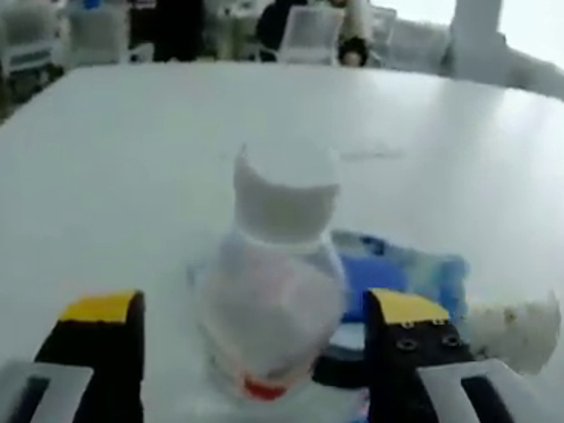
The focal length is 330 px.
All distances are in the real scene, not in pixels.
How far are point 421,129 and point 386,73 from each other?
0.52 m

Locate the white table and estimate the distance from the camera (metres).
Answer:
[131, 149], 0.423 metres

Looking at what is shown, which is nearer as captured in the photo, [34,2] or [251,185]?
[251,185]

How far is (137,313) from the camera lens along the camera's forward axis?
0.10 metres

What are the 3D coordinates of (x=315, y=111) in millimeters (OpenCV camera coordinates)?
(67, -191, 607)

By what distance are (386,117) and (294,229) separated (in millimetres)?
606

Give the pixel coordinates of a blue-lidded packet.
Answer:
(401,276)

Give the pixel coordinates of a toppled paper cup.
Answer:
(517, 326)

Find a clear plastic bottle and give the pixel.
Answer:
[274, 285]

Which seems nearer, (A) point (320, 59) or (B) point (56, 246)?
(B) point (56, 246)

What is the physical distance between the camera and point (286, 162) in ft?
0.29

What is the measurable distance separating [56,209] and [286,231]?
329 millimetres

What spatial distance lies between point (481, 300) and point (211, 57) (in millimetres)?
3002

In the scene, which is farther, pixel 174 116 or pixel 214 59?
pixel 214 59

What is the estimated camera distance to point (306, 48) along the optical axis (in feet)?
6.50

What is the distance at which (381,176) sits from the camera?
0.43 metres

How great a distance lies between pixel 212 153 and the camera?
44.0 centimetres

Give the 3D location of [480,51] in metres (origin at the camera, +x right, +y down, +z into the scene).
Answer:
(0.932, -0.671, 1.156)

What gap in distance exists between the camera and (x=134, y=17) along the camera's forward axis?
2.44 metres

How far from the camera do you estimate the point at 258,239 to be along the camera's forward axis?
3.62 inches

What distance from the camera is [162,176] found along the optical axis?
1.251 feet
